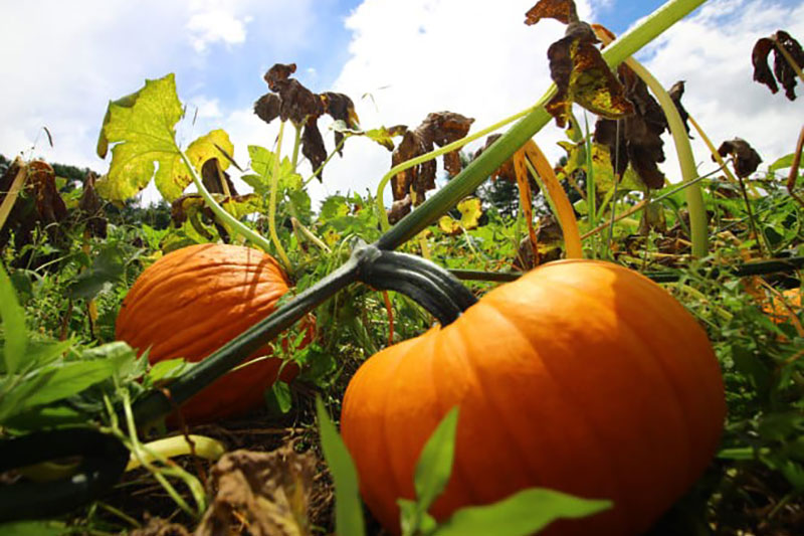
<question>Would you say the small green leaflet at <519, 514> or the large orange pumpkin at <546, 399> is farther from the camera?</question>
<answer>the large orange pumpkin</answer>
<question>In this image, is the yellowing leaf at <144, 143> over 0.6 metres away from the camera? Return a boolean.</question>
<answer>true</answer>
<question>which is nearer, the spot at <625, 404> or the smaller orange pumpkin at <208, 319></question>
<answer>the spot at <625, 404></answer>
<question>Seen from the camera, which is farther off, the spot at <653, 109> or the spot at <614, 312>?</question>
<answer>the spot at <653, 109></answer>
